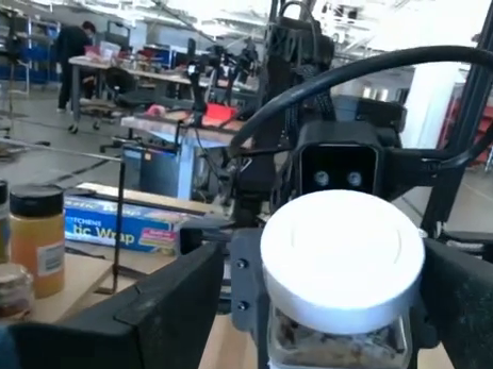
Is the lid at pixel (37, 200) inside the sphere of radius 13 cm centered on the gripper fingertips? Answer yes or no.

no

To get to the lid, must the white-lidded jar move right or left in the picture?

left

To be at the lid, must the white-lidded jar go farther from the camera or closer to it?

farther

So the gripper's too close to the white-lidded jar — which way should it move in the image, up or down?

down

